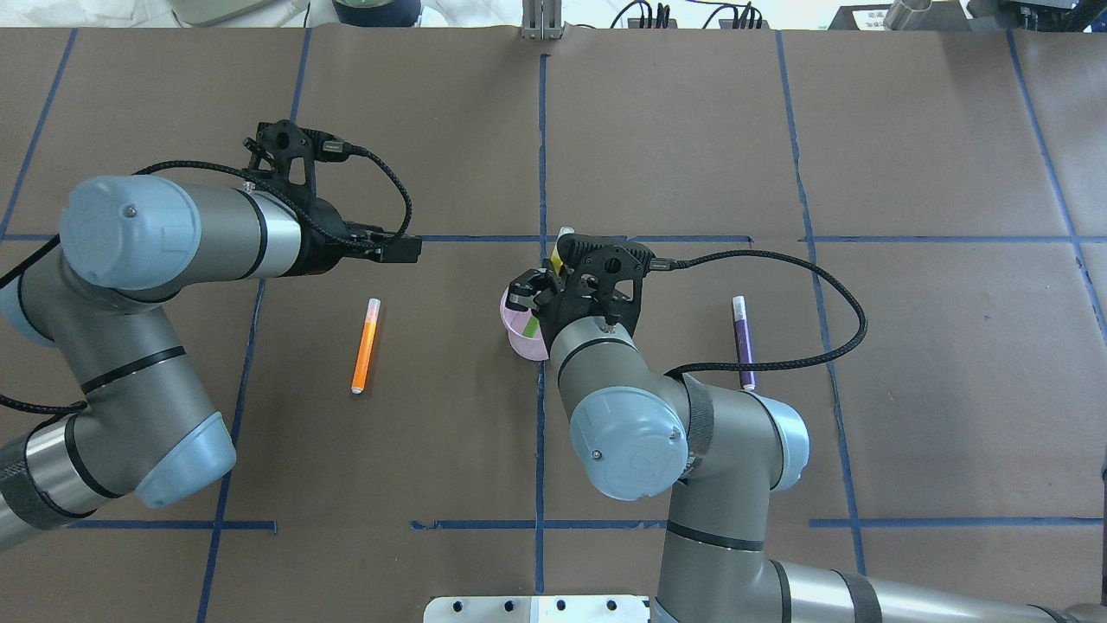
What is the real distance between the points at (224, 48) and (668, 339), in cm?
88.4
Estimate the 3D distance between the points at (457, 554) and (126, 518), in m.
0.415
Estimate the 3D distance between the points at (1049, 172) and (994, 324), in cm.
29.4
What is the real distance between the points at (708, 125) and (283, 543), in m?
0.856
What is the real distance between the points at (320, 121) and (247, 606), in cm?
70.1
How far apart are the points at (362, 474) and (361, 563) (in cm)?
10.6
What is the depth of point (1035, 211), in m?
0.928
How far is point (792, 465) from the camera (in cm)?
47.5
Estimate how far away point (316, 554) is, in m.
0.740
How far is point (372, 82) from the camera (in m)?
0.995
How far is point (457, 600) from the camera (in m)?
0.712
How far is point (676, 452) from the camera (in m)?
0.418
